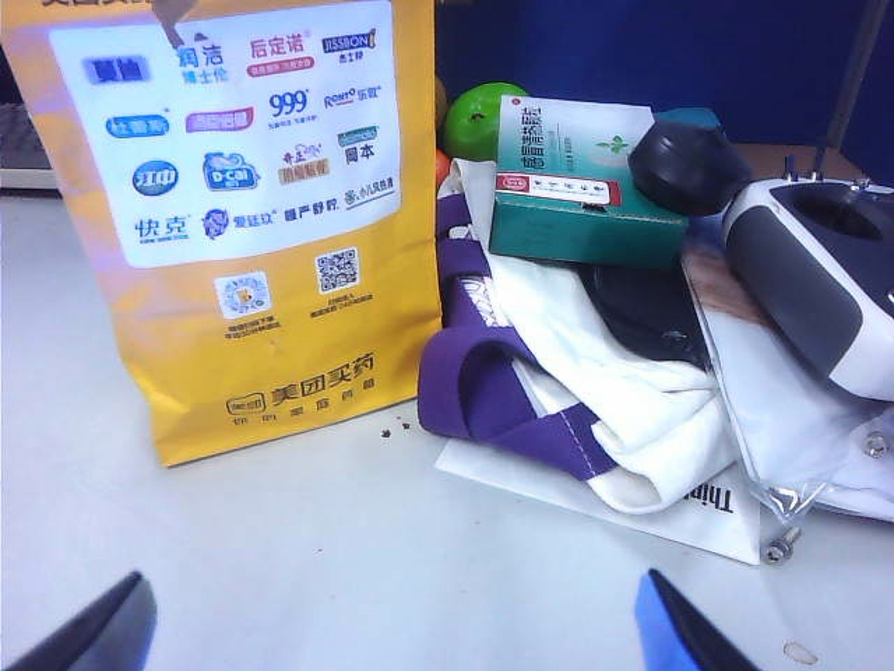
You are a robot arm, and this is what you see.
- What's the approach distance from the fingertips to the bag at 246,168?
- Around 6.9 inches
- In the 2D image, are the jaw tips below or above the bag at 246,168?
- Below
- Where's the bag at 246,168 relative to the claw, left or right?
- Left
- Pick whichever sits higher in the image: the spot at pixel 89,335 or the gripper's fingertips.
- The spot at pixel 89,335
